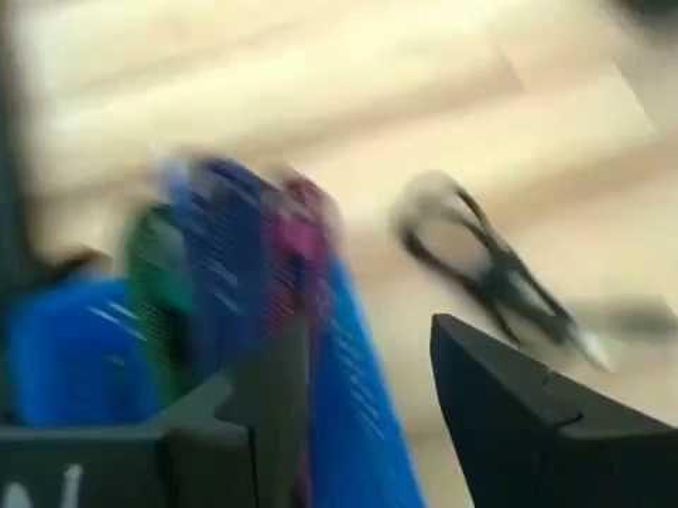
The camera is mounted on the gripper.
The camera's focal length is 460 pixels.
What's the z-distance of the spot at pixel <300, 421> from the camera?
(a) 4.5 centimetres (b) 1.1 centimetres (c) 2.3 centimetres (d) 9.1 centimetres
d
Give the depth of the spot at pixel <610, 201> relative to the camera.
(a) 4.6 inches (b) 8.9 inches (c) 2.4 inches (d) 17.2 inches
b
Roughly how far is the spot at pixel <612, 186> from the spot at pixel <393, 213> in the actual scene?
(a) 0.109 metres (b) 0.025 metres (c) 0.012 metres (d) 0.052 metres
a
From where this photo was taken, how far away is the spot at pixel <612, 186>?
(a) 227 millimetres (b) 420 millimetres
a
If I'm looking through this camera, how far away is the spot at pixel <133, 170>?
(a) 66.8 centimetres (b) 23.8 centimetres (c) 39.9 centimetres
b
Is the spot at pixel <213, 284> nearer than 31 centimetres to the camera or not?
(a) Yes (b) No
a
